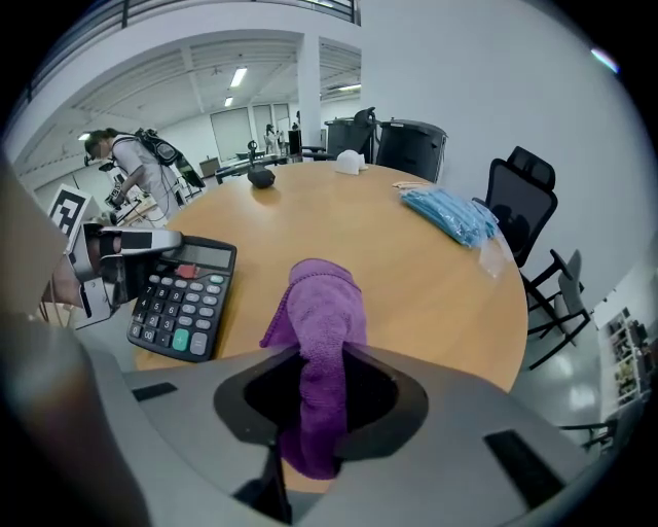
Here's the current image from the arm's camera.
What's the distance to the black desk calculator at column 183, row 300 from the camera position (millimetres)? 131
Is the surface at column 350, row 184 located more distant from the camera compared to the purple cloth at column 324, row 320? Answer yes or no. yes
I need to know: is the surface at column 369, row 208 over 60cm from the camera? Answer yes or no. no
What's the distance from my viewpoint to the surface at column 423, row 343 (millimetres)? 138
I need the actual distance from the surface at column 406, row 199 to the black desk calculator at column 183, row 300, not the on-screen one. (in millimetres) 462
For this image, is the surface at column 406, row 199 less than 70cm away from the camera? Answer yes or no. yes
